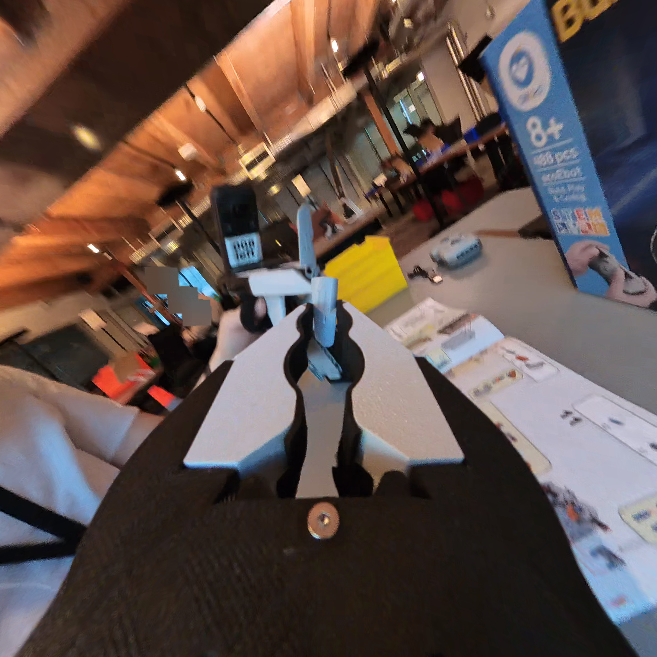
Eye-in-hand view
> Distance of the spot at pixel 67,188 from the lens, in mm?
2530
> How far away does the spot at pixel 590,269 sit from the point where this was shot, in mm?
237
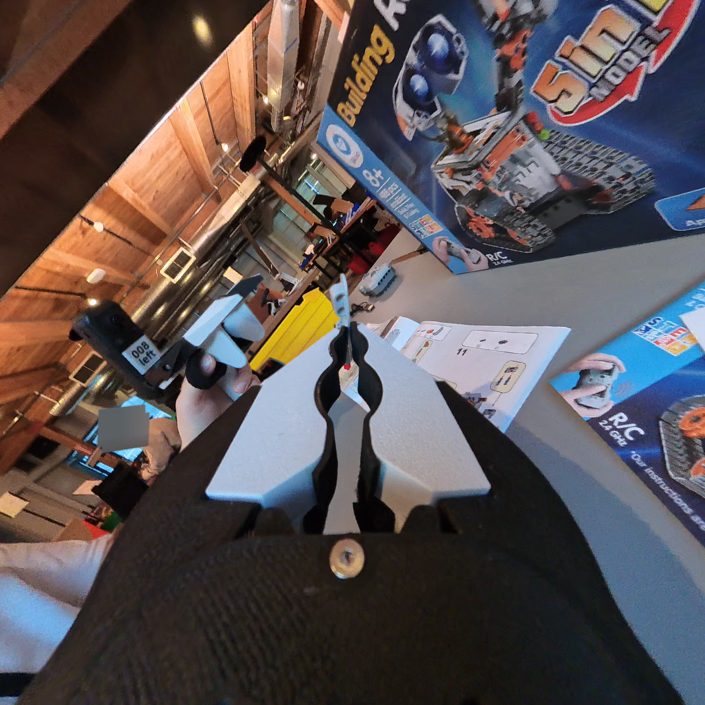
> Distance of the spot at pixel 329,423 from the lens, in mm?
85
> How far away does the spot at pixel 139,169 sit from the point where this was shot, in mm?
4340
